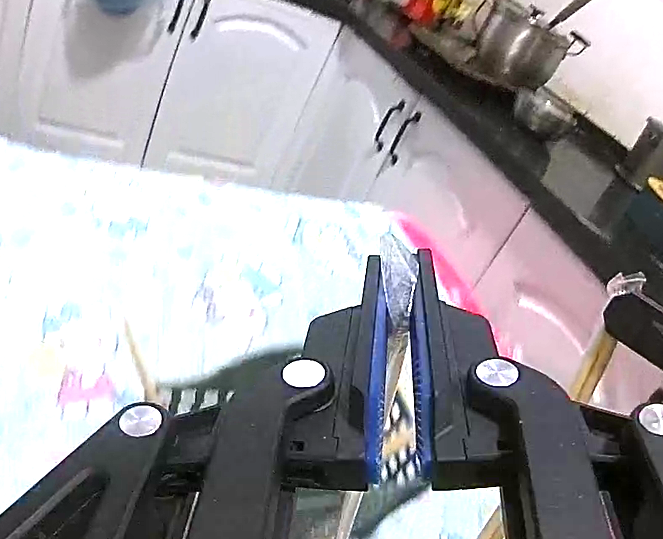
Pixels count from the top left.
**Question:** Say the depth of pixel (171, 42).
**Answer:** 118.6 centimeters.

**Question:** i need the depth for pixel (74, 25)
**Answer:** 106.3 centimeters.

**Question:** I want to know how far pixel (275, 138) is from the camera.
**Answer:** 149.0 centimeters.

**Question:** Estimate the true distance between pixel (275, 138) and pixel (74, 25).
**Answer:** 67.0 centimeters.

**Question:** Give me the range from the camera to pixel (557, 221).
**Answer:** 70.0 centimeters.

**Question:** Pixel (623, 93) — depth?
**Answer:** 114.8 centimeters.

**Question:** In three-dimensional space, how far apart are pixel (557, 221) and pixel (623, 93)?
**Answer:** 72.6 centimeters.

